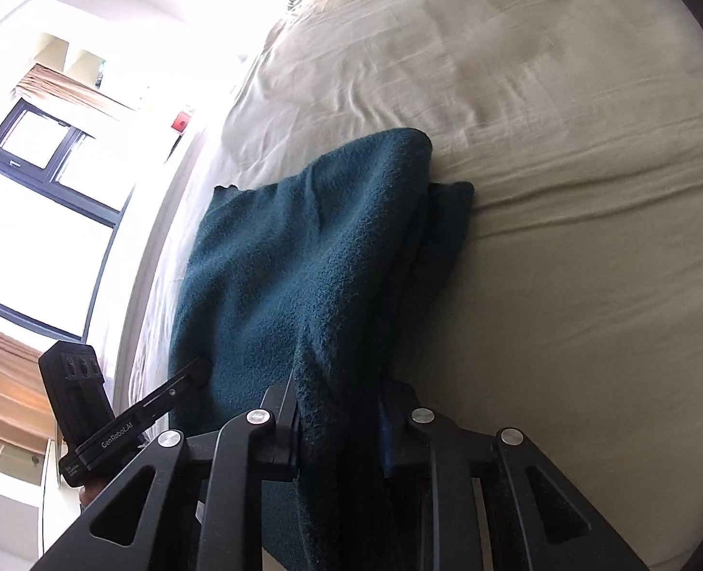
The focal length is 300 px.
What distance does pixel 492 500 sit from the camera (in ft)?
0.180

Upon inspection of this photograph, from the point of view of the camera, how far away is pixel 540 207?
12.3cm

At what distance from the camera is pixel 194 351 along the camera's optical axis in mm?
221

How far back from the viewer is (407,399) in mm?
88

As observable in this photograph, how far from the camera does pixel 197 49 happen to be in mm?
1105

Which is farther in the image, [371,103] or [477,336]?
[371,103]

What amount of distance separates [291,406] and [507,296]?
0.104 m

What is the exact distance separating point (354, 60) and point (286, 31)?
0.724m

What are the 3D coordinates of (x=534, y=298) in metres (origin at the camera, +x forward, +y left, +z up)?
(0.116, -0.083, -0.006)

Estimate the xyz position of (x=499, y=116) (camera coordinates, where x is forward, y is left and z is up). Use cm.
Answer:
(15.2, -9.7, 10.8)

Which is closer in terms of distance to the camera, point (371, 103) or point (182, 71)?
point (371, 103)

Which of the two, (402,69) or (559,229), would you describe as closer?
(559,229)

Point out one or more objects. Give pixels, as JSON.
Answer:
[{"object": "window", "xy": [35, 204]}]

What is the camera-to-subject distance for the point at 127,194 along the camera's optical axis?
1.531 m

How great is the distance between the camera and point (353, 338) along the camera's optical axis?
101mm

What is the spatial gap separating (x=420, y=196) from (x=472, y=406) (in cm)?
10.2

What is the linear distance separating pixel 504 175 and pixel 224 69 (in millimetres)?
1847

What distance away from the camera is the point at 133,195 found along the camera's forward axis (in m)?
1.492
